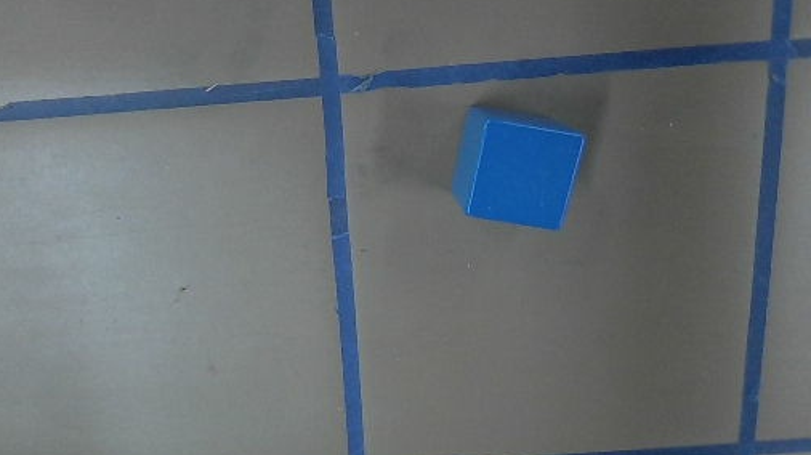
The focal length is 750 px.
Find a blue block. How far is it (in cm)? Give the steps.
Pixel: (518, 167)
Edge pixels: (459, 158), (574, 180)
Size in pixels = sqrt((574 - 459)**2 + (180 - 158)**2) = 117 px
Actual size ~ 5.8 cm
Distance = focal length * actual size / size in pixels = 750 * 5.8 / 117 = 37.2 cm
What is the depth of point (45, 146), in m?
0.41
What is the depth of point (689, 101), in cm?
39.6
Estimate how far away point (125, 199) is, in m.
0.42
